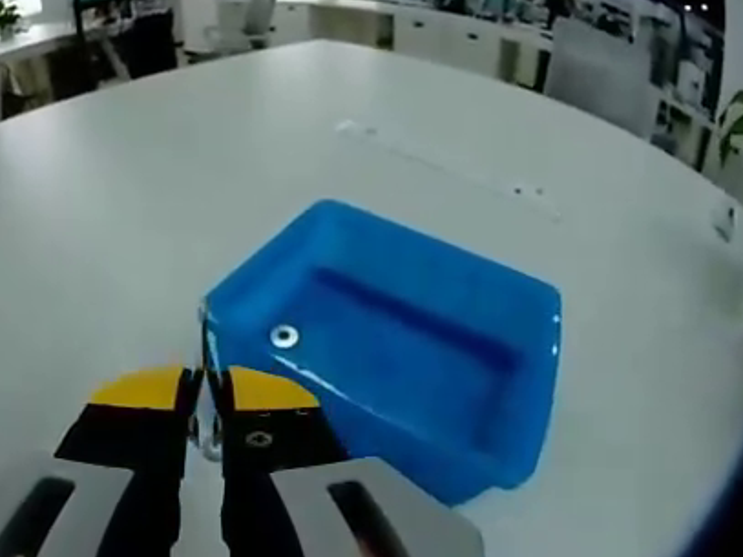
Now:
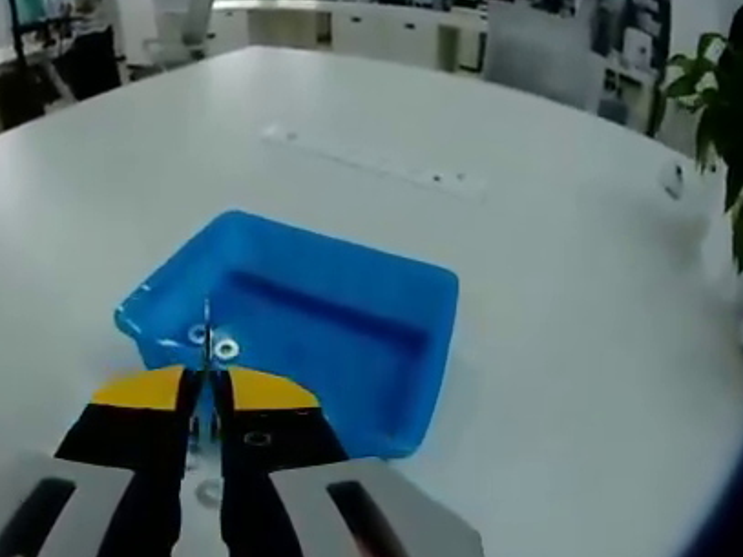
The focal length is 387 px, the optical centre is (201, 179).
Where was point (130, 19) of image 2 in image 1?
[191, 5]
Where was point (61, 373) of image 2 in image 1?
[115, 369]
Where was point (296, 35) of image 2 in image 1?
[357, 35]
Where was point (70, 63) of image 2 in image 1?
[128, 43]
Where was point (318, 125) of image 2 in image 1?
[395, 123]
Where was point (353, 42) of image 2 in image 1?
[415, 48]
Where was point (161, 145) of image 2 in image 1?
[232, 127]
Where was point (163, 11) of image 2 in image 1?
[224, 0]
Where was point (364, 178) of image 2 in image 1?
[446, 182]
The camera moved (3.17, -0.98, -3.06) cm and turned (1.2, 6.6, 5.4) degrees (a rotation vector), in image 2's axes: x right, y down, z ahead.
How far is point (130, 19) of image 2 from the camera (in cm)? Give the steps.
Match in image 1: (191, 5)
Lens distortion: too large to triangulate
Depth ~ 372.3 cm
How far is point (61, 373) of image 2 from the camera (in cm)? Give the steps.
Match in image 1: (115, 369)
Lens distortion: too large to triangulate
Depth ~ 21.8 cm
